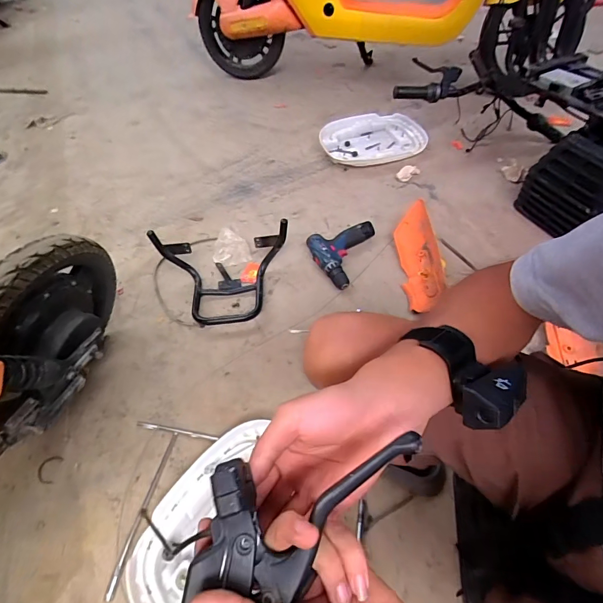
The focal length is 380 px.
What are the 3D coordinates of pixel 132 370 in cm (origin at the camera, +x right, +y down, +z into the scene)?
(-38.3, 15.7, 85.5)

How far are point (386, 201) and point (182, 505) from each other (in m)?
0.971

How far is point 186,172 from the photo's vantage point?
1.301 meters

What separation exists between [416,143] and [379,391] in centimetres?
128.3

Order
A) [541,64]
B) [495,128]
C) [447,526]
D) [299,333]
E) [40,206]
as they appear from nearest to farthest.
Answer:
[447,526], [299,333], [541,64], [40,206], [495,128]

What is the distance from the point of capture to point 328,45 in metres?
1.941

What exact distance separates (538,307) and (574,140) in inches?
33.90

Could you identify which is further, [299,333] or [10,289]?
[299,333]

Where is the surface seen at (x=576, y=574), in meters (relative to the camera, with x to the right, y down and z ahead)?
(0.249, 0.247, 0.342)

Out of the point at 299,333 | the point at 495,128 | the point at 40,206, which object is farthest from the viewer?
the point at 495,128

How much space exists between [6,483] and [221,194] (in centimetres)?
90.9

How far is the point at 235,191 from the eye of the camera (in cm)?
123.6

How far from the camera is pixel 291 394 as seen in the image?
80.9cm

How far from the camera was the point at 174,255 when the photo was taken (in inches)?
37.29

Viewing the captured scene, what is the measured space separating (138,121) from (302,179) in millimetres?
840

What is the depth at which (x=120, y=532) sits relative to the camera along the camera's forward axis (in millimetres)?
665

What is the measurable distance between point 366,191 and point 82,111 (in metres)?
1.239

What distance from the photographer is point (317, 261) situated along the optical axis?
3.263ft

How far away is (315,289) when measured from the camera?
0.977 m

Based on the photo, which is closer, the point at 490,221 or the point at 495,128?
the point at 490,221

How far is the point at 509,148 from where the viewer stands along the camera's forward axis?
53.10 inches

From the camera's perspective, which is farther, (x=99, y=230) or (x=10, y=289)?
(x=99, y=230)

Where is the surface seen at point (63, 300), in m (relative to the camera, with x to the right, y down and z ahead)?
(-0.428, -0.002, 0.680)
